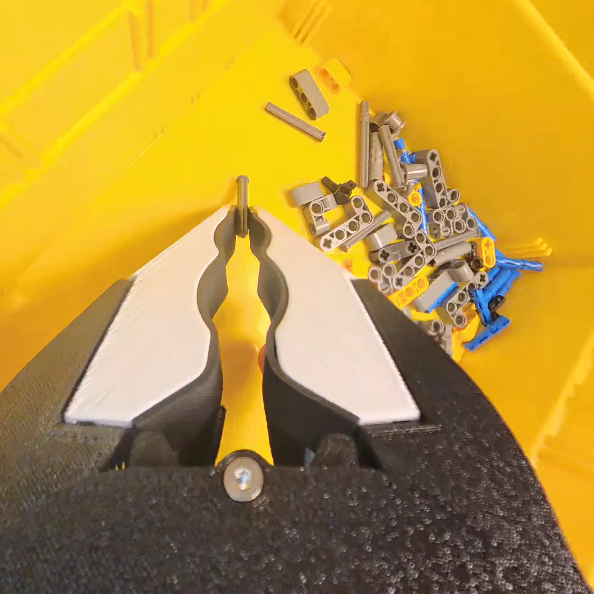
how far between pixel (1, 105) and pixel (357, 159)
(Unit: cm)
14.8cm
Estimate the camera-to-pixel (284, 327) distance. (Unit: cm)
8.3cm
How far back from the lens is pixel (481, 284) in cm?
20.0cm
